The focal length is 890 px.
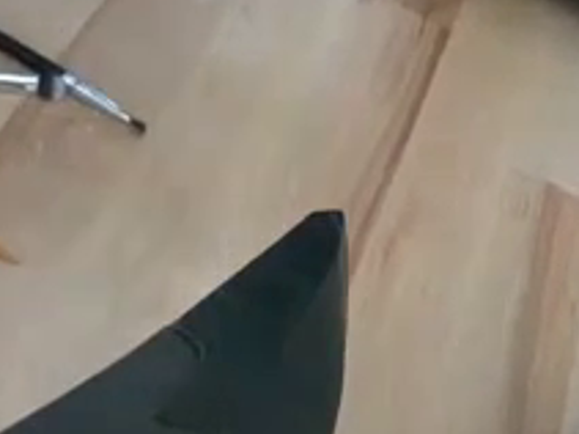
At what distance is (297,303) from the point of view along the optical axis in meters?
0.08

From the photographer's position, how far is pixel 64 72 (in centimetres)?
34.7

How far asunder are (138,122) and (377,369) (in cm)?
12.9

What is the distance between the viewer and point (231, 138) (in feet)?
1.16

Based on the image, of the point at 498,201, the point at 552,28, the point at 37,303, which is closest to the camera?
the point at 37,303

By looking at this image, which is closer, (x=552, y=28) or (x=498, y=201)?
(x=498, y=201)

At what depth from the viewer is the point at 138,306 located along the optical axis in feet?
1.03

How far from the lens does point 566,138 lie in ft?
1.29

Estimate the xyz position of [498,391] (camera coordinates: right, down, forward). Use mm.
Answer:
(78, 64, 326)

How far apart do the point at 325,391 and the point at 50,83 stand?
0.28m

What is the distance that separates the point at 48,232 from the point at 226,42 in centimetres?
11.2

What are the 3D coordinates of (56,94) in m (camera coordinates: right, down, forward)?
(-0.086, -0.046, 0.344)

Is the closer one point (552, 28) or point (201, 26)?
point (201, 26)

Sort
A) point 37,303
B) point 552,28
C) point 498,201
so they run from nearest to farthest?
point 37,303, point 498,201, point 552,28

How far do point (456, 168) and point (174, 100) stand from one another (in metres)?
0.12

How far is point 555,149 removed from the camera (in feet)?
1.27

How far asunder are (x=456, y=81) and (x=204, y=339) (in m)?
0.34

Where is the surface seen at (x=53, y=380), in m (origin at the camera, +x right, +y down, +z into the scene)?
(-0.073, 0.051, 0.296)

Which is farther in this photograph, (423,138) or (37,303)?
(423,138)

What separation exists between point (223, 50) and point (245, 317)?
1.003 ft

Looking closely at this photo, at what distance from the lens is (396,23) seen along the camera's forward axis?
15.94 inches

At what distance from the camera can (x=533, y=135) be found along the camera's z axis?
1.277 ft

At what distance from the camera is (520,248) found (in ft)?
1.18
